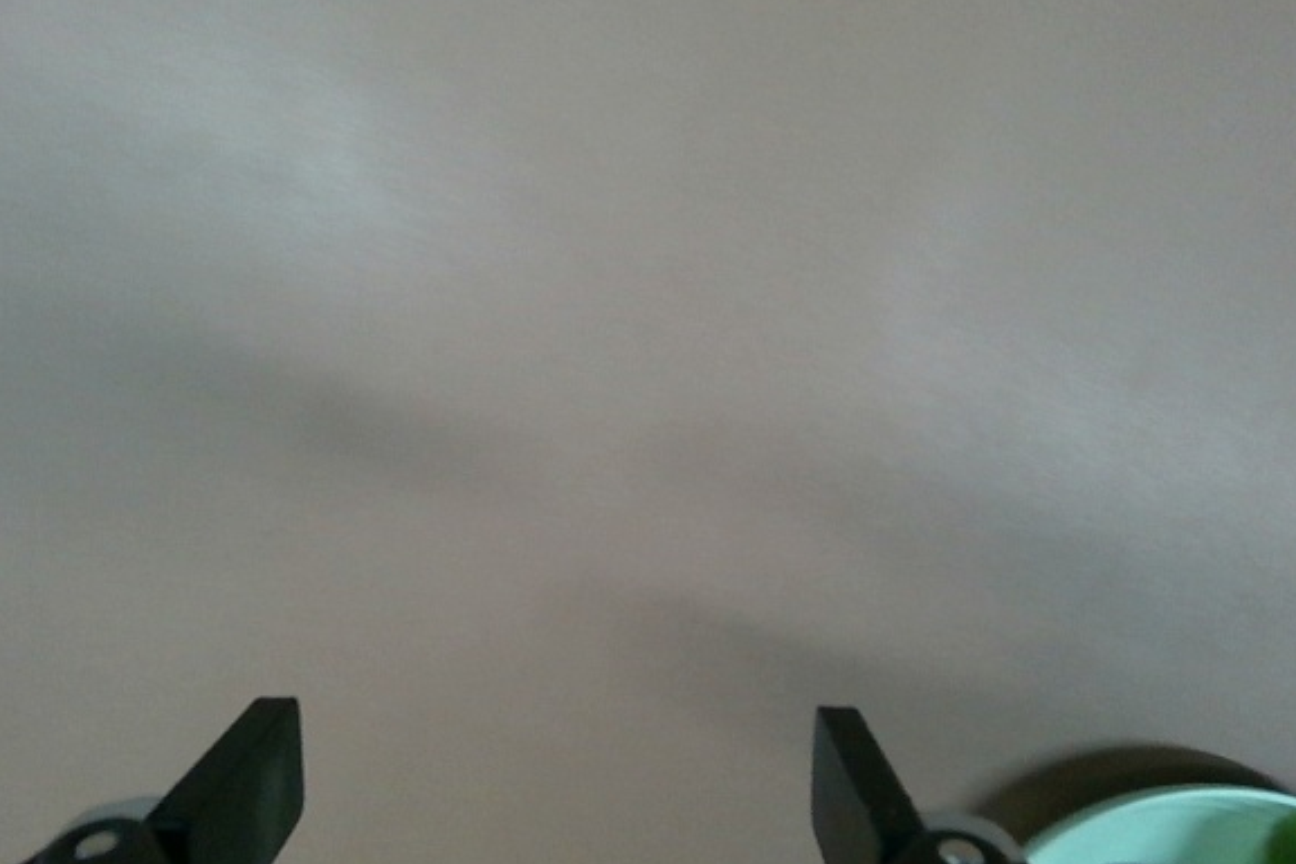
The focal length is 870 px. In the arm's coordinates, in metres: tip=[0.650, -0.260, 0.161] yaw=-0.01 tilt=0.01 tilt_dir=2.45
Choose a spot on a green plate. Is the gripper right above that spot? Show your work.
Green plate: at (1144, 824)
Spot straight below the gripper: (591, 550)
Offset right in the image ≈ 0.203 m
Offset up in the image ≈ -0.105 m
Image right, in the arm's axes = (cos(yaw), sin(yaw)) = (cos(-0.01), sin(-0.01)) = (1.000, -0.010)
Image up, in the arm's axes = (-sin(yaw), cos(yaw)) = (0.010, 1.000)
Move = offset right × image right + offset up × image up = 0.203 × (1.000, -0.010) + (-0.105) × (0.010, 1.000) = (0.202, -0.107) m
New position = tip + move = (0.650, -0.260) + (0.202, -0.107) = (0.852, -0.367) m
Distance to move = √(0.202² + (-0.107)²) = 0.229 m
Lined up (within 0.02 m)? 0.229 ≥ 0.02, so no
